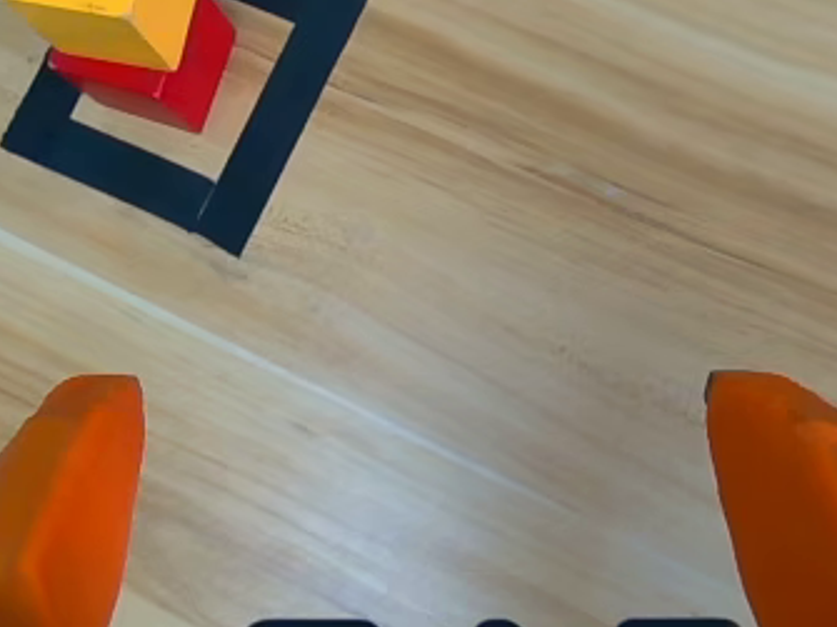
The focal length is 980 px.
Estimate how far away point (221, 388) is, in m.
0.337
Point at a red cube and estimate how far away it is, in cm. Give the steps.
Pixel: (168, 96)
Opposite edges: (100, 102), (233, 46)
Span in pixels = √((233 − 100)² + (102 − 46)²) = 144 px
True span ≈ 4.9 cm
Distance from the camera = focal length × true span ÷ span in pixels = 980 × 4.9 ÷ 144 = 33.3 cm
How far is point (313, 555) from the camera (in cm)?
32.8
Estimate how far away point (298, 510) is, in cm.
33.0
